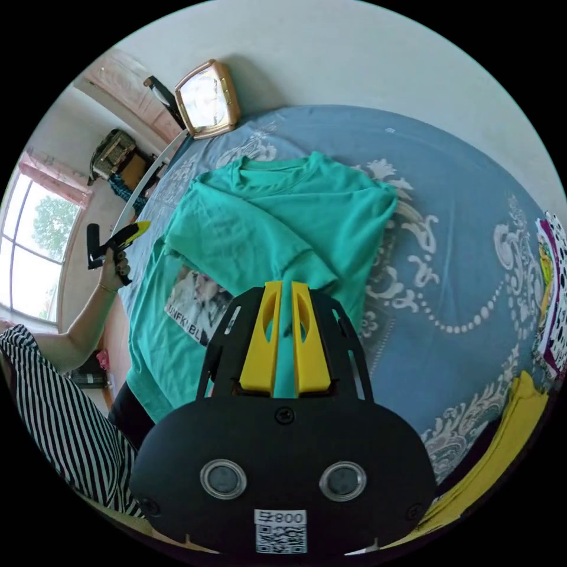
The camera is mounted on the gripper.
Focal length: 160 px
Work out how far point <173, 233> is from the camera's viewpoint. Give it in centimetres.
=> about 39.9cm
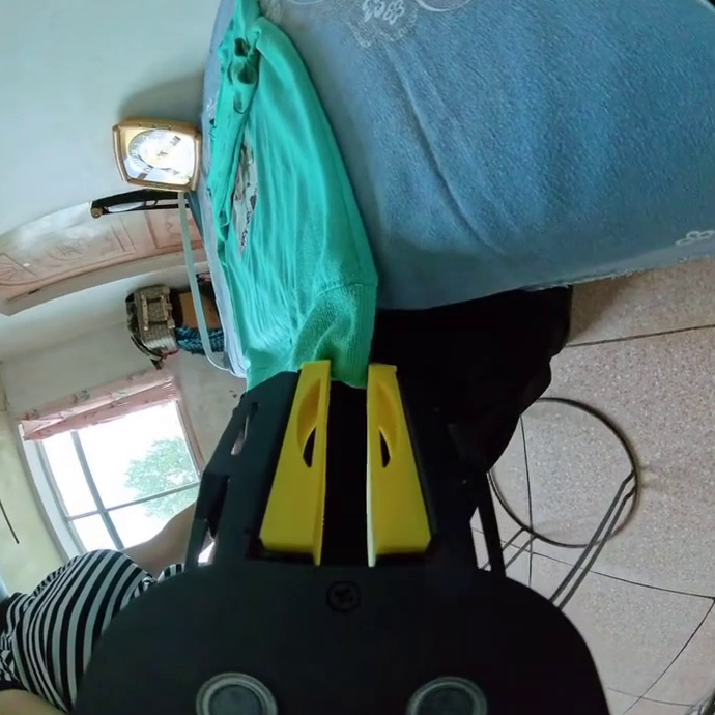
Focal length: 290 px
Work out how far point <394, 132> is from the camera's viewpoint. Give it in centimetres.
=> about 14.3cm
